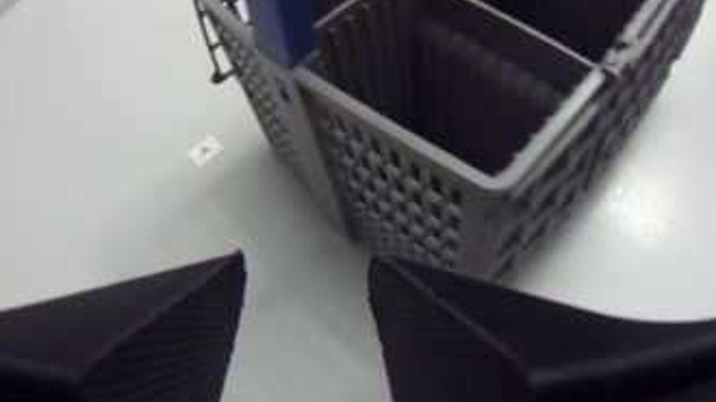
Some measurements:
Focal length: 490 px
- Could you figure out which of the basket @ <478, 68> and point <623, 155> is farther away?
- Point <623, 155>
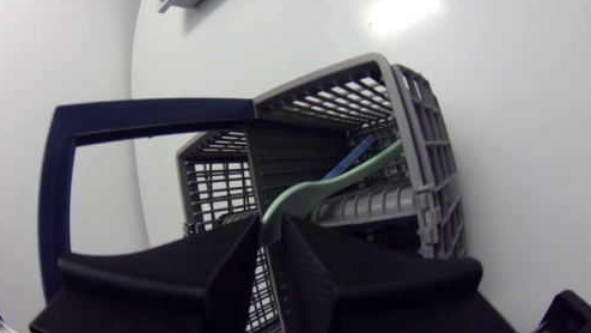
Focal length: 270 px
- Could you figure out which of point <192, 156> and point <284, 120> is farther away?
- Point <192, 156>
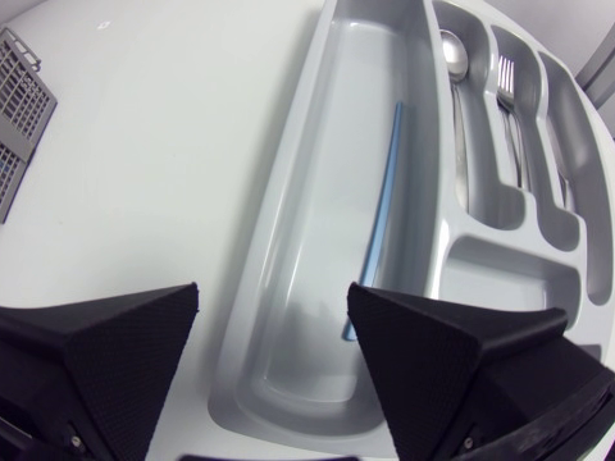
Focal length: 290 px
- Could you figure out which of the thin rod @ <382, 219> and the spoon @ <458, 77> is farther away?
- The spoon
